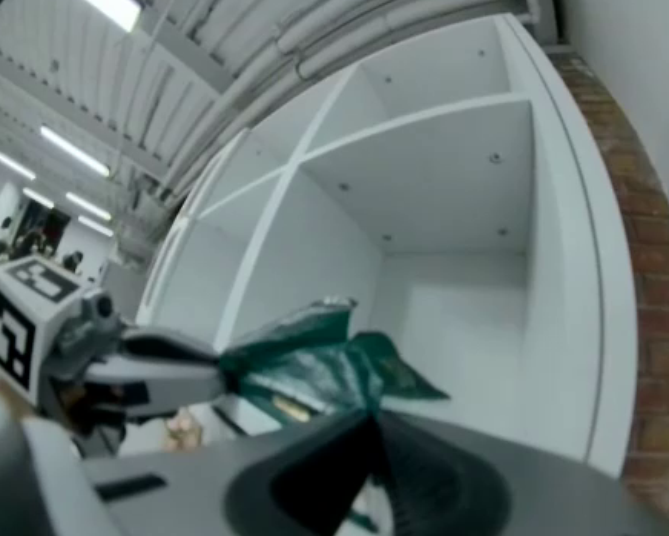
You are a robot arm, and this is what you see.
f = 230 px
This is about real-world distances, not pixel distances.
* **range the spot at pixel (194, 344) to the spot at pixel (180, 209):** 3792mm
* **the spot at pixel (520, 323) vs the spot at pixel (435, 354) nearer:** the spot at pixel (520, 323)
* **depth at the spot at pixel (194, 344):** 176mm
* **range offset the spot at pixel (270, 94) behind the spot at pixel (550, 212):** 1023mm
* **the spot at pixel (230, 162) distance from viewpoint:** 629mm
